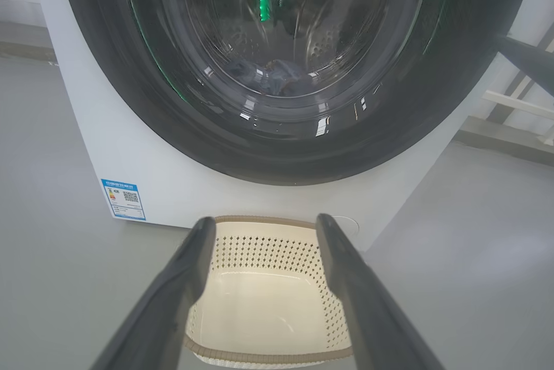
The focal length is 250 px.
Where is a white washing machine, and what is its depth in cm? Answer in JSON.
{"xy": [269, 106], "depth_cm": 35.5}
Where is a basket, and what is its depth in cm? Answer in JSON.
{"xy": [267, 324], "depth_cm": 43.9}
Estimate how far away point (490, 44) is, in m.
0.248
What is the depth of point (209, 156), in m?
0.357
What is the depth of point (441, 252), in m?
0.630
